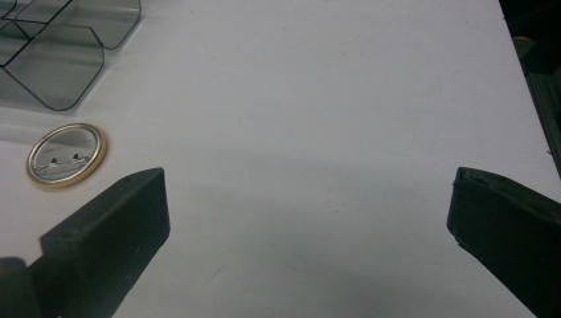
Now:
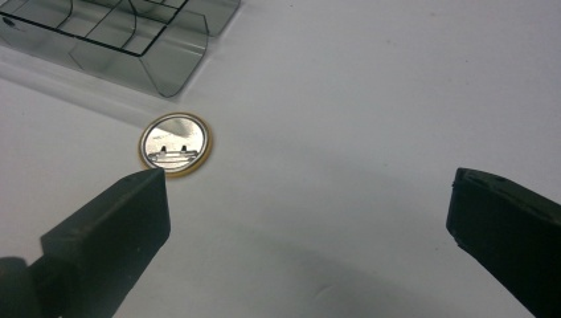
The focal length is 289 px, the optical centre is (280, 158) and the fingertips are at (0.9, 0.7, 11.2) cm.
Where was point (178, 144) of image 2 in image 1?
[70, 154]
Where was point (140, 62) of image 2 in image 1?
[10, 76]
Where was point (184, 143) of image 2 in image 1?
[76, 152]
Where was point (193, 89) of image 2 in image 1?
[92, 101]
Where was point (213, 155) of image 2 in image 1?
[108, 160]
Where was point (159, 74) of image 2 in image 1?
[45, 90]
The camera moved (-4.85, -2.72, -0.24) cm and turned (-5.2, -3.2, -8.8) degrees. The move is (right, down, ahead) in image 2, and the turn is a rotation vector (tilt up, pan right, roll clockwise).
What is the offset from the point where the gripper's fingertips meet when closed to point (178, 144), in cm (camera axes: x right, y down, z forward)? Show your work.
Match in image 1: (70, 154)
Lens distortion: small
With the camera's turn undone = (70, 154) rotated by (5.2, 3.2, 8.8) degrees = (97, 98)
Disparity in x = 97 - 178 = -81 px
Pixels from centre = 97 - 280 = -183 px
Depth = (focal length · move right - pixels from centre · move ahead) / disparity = (289 · (-4.85) - (-183) · (-0.24)) / (-81) = (-1401.65 - 43.92) / (-81) = -1445.57 / (-81) = 17.8 cm
Right of the camera = (x - centre x) · depth / focal length = (178 - 280) · 17.8 / 289 = -6.3 cm
Down from the camera = (y - centre y) · depth / focal length = (144 - 158) · 17.8 / 289 = -0.9 cm
Offset = (right, down, depth) - fingertips = (-6.3, -0.9, 17.8) - (0.9, 0.7, 11.2) = (-7.2, -1.6, 6.6) cm
Between the fingers? no
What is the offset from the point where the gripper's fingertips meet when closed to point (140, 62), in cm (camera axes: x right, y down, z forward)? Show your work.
Match in image 1: (10, 76)
Lens distortion: small
With the camera's turn undone = (10, 76) rotated by (5.2, 3.2, 8.8) degrees = (47, 12)
Disparity in x = 47 - 140 = -93 px
Pixels from centre = 47 - 280 = -233 px
Depth = (focal length · move right - pixels from centre · move ahead) / disparity = (289 · (-4.85) - (-233) · (-0.24)) / (-93) = (-1401.65 - 55.92) / (-93) = -1457.57 / (-93) = 15.7 cm
Right of the camera = (x - centre x) · depth / focal length = (140 - 280) · 15.7 / 289 = -7.6 cm
Down from the camera = (y - centre y) · depth / focal length = (62 - 158) · 15.7 / 289 = -5.2 cm
Offset = (right, down, depth) - fingertips = (-7.6, -5.2, 15.7) - (0.9, 0.7, 11.2) = (-8.5, -5.9, 4.5) cm
Between the fingers? no
